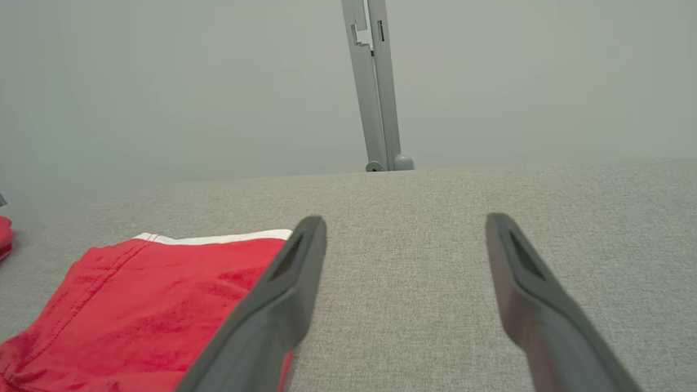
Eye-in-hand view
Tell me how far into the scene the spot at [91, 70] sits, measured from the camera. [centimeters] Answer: 84.5 cm
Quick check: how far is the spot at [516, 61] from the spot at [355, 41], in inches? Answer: 11.4 in
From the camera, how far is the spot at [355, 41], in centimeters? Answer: 72.0 cm
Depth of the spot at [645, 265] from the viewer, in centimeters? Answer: 28.7 cm
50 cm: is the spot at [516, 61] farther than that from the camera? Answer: yep
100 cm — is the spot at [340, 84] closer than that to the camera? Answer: yep
